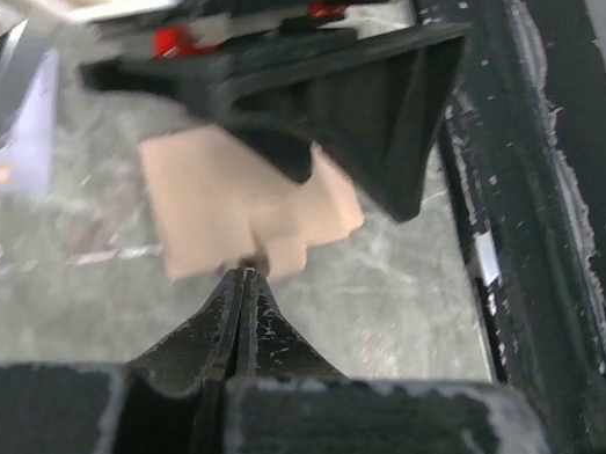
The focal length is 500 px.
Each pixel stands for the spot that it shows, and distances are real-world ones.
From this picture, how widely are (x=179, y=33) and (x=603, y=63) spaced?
309 millimetres

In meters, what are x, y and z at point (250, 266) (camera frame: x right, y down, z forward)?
(-0.028, 0.021, 0.265)

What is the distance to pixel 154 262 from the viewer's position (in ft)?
0.869

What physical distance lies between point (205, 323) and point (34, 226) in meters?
0.201

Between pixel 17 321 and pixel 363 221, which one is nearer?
pixel 17 321

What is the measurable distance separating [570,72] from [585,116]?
0.100ft

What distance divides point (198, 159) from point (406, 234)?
126 millimetres

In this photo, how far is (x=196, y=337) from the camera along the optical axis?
0.092 m

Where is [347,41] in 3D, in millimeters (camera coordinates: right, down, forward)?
(12, -53, 144)

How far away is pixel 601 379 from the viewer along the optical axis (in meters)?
0.296

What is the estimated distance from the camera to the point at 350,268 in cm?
28.5

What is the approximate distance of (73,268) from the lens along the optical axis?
10.10 inches

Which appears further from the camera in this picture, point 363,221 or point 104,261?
point 363,221

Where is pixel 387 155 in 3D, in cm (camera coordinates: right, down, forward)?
(3.0, -2.6, 18.4)

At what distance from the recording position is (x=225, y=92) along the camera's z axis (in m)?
0.121

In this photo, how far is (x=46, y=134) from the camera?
0.876 feet

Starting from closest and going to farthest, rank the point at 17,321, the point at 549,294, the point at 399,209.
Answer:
the point at 399,209
the point at 17,321
the point at 549,294

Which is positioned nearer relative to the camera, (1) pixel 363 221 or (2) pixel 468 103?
(1) pixel 363 221

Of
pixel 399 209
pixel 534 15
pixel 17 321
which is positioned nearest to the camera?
pixel 399 209

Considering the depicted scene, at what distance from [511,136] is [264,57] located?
237 mm

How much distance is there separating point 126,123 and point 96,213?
54 mm

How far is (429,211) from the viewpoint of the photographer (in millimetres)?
300

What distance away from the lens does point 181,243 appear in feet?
0.861
